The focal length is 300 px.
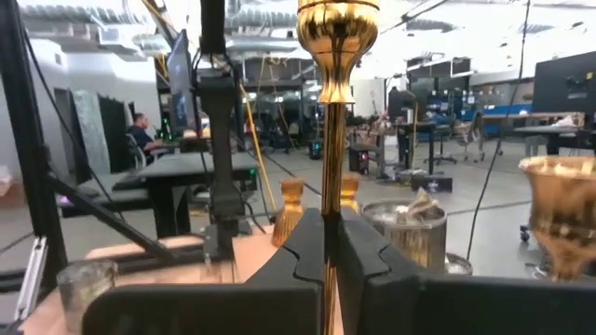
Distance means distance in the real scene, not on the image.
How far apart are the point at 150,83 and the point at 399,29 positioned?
4.690 meters

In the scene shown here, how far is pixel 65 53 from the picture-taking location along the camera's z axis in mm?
5170

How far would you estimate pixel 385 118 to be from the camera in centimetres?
503.9

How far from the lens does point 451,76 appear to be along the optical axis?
546.8cm

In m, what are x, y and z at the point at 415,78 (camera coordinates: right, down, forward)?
(2.193, -1.653, 5.506)

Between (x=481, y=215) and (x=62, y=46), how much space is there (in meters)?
6.831

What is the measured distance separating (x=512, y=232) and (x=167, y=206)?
3029 mm

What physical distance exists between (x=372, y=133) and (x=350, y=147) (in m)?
0.541

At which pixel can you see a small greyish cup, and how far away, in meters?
[84, 285], 0.480 meters

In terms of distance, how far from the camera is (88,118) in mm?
4755

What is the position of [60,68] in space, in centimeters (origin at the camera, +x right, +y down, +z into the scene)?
(-401.4, -171.1, 508.7)

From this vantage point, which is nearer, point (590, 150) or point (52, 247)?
point (52, 247)

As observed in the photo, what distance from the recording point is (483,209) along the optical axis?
339.5 cm

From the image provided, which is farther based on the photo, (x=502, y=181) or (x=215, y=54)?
(x=502, y=181)

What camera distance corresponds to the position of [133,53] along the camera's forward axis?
5514 millimetres

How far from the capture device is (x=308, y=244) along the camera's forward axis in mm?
75

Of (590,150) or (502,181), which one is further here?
(502,181)

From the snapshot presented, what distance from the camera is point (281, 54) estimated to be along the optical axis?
18.964 feet
